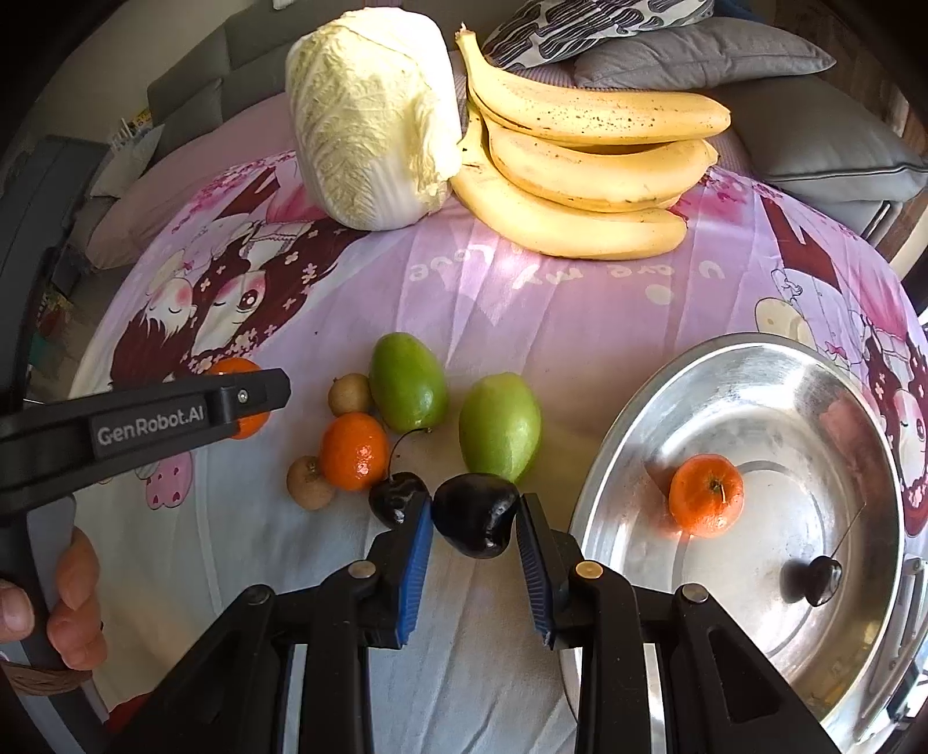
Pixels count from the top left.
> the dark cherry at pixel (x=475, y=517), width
Close to 2.6 cm.
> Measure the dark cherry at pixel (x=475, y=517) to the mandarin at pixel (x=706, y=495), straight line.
Close to 9.7 cm.
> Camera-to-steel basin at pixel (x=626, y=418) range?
It's 13.4 cm away.
